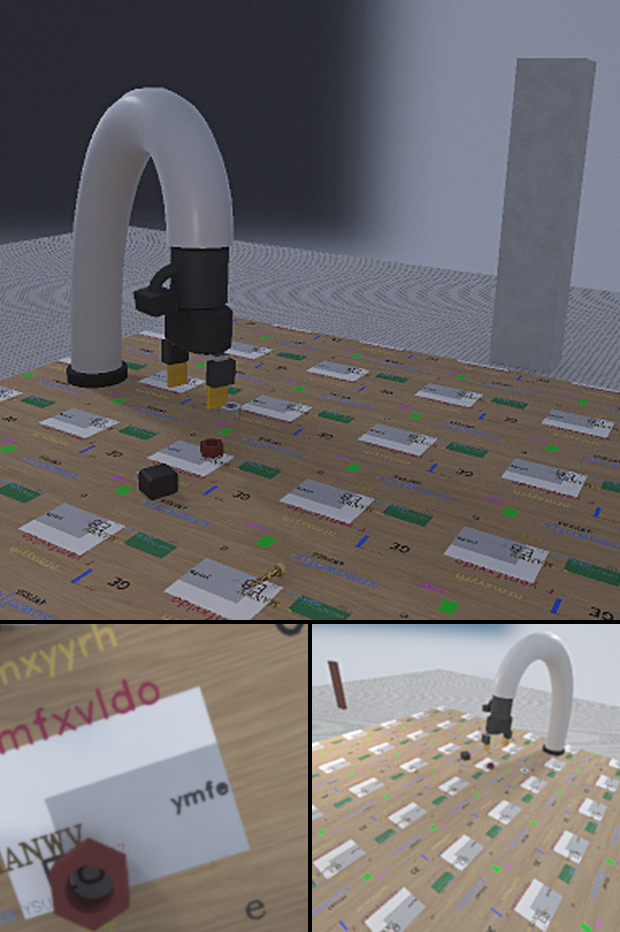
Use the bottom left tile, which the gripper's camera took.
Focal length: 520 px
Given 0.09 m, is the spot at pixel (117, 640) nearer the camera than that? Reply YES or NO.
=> NO
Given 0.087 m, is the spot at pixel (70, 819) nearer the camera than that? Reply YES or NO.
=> NO
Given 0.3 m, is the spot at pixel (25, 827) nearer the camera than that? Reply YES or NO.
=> YES
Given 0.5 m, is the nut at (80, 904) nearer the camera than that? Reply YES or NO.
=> YES
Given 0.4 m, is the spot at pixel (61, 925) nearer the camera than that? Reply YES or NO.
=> YES
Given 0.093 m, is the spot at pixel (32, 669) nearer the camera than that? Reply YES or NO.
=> NO
